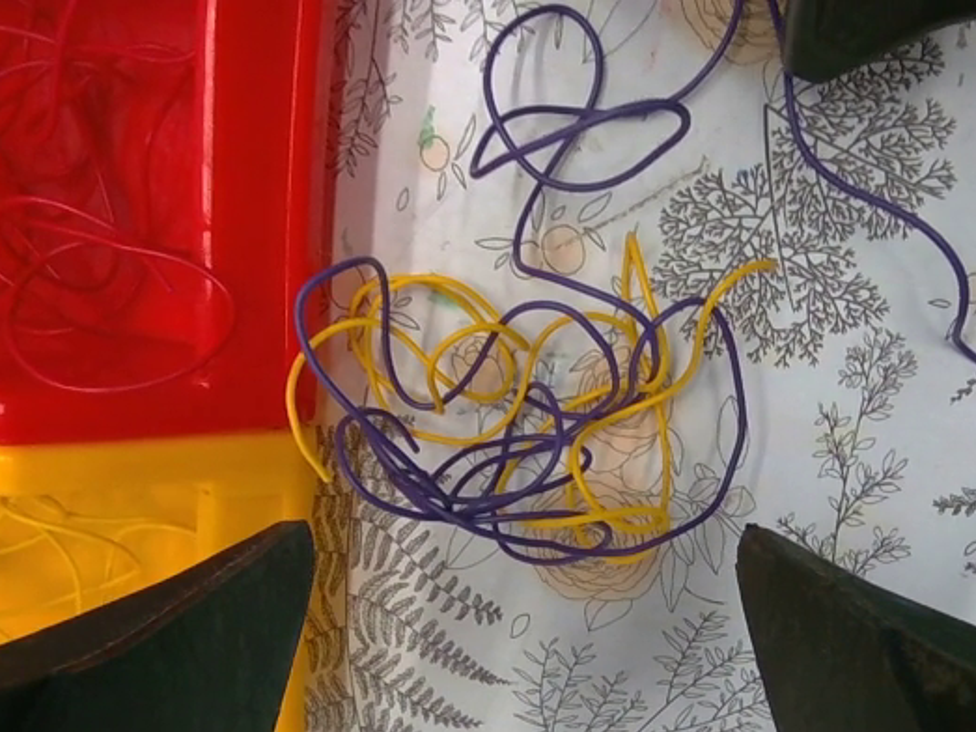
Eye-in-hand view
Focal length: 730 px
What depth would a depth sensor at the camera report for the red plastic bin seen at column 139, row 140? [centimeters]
Approx. 19.8 centimeters.
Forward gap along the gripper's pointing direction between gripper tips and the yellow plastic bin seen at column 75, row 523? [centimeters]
Approx. 4.9 centimeters.
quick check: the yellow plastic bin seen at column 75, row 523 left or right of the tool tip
Left.
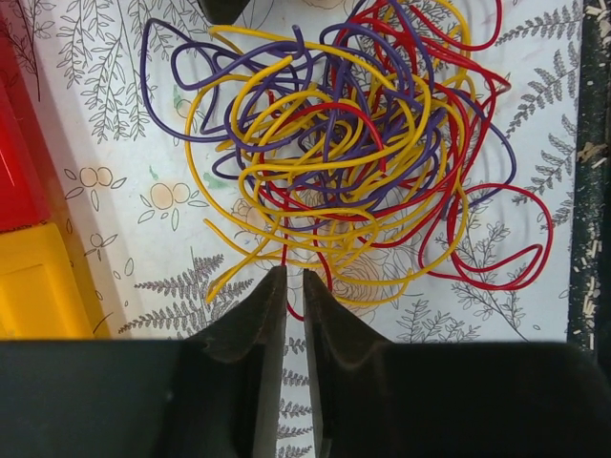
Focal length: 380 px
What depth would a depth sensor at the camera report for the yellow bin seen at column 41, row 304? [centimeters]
Approx. 15.5 centimeters.
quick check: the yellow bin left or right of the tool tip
Left.
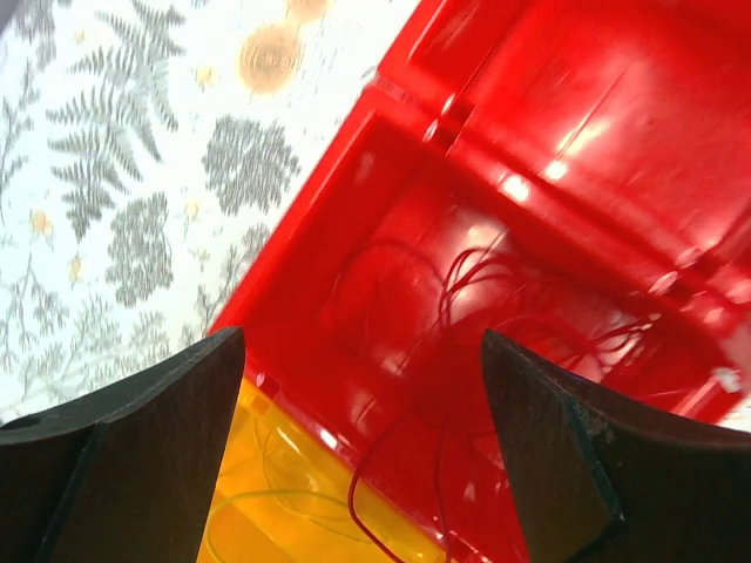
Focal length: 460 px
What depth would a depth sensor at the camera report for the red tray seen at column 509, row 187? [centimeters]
Approx. 15.0 centimeters.
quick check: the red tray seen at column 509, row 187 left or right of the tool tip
Right.
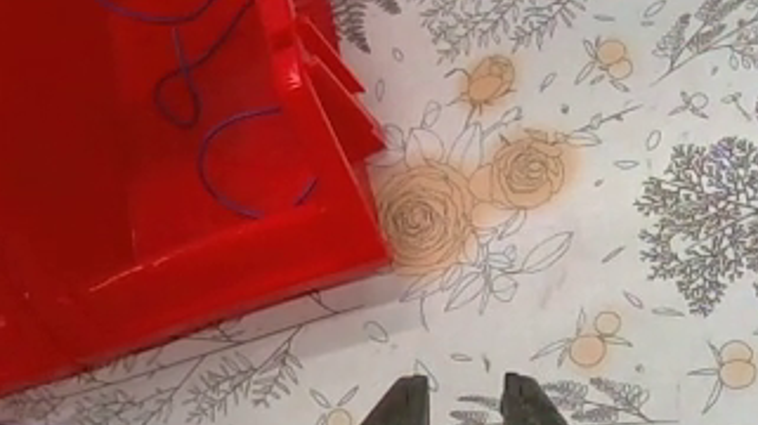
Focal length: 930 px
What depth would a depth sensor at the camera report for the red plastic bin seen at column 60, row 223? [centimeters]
Approx. 31.9 centimeters.
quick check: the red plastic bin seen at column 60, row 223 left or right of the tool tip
Left.
